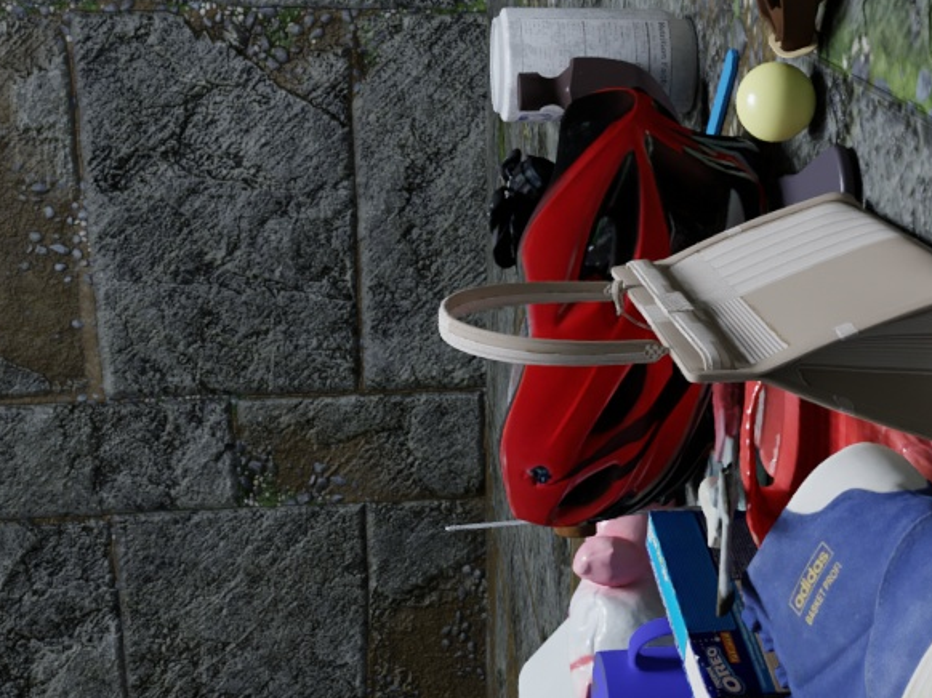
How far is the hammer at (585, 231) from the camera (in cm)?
99.0
